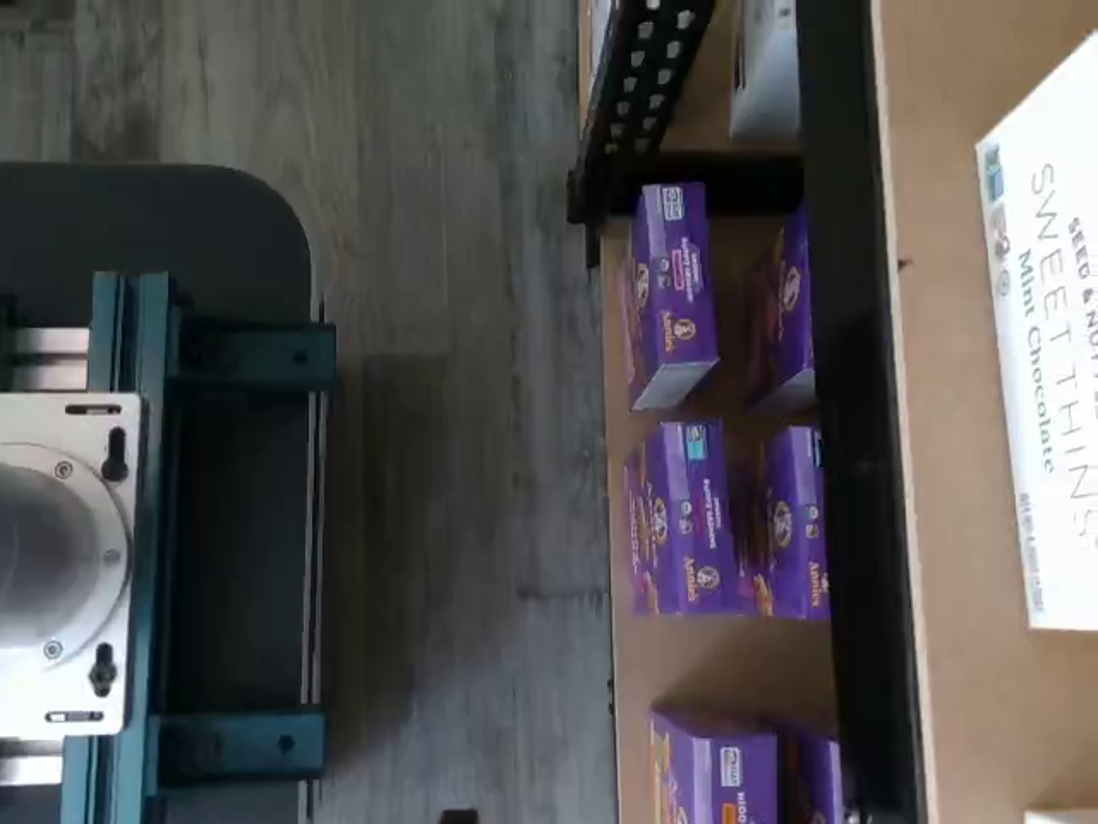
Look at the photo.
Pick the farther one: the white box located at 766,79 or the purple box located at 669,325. white box
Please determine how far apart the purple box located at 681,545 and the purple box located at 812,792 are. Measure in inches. 8.1
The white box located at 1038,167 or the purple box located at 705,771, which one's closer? white box
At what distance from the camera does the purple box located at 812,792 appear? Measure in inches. 29.7
